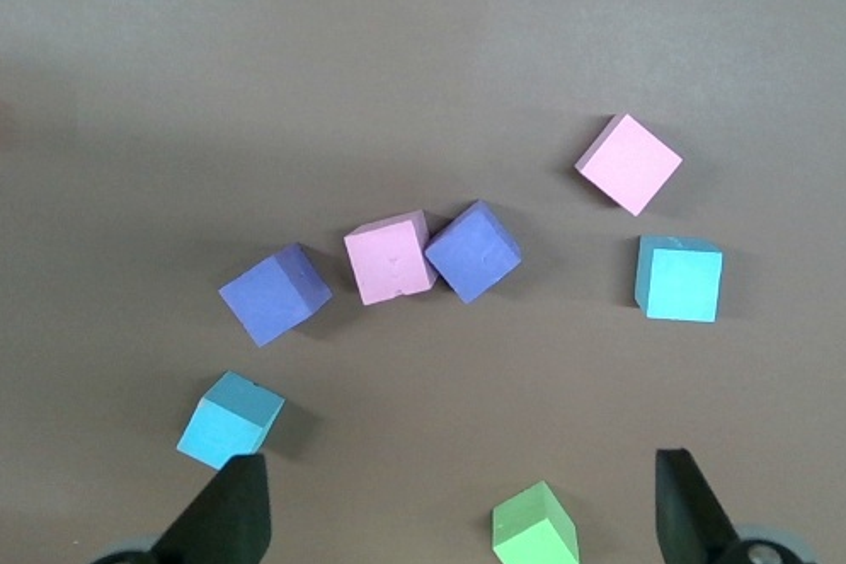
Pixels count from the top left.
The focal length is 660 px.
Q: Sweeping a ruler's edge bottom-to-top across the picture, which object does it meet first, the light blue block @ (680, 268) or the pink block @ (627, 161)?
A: the light blue block
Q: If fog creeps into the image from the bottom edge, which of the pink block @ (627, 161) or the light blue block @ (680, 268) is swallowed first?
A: the light blue block
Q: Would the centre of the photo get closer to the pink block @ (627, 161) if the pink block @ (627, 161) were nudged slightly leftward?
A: yes
